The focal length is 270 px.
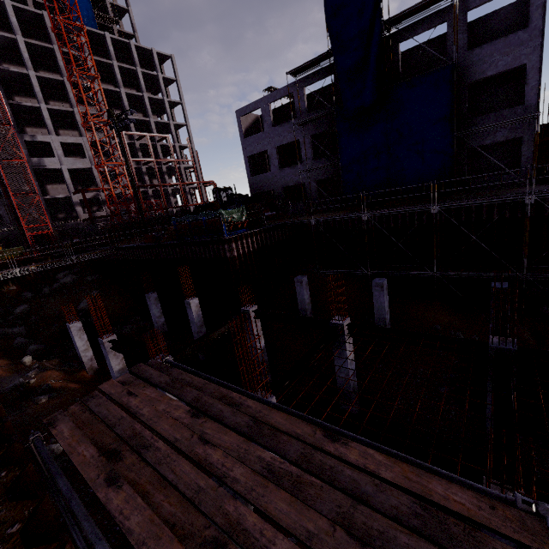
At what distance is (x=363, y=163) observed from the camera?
21.7 m

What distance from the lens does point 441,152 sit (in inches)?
729

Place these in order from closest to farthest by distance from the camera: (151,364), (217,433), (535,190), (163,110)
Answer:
(217,433) → (151,364) → (535,190) → (163,110)

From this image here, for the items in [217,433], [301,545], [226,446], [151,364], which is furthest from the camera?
[301,545]

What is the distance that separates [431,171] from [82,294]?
3400 centimetres

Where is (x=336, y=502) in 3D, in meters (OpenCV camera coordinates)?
(0.39, 1.42, 1.71)

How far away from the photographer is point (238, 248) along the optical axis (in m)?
18.1

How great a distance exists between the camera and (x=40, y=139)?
3772 centimetres

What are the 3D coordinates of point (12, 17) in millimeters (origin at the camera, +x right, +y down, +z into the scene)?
(-33504, -32846, 35094)

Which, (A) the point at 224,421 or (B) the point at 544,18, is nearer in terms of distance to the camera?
(A) the point at 224,421

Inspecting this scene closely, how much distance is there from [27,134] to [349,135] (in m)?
42.4

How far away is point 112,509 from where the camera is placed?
190 centimetres

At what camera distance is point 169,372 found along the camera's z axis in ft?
11.6

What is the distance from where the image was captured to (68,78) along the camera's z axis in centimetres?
3284

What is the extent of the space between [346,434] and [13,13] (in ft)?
193

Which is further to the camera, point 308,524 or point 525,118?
point 525,118

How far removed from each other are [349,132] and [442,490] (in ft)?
78.9

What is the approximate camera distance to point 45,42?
40.9 metres

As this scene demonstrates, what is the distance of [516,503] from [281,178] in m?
29.4

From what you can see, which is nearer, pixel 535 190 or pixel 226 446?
pixel 226 446

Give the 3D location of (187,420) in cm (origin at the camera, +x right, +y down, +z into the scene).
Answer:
(-83, 139, 261)

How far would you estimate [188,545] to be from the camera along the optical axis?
1.64 metres

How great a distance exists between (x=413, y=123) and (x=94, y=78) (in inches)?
1477
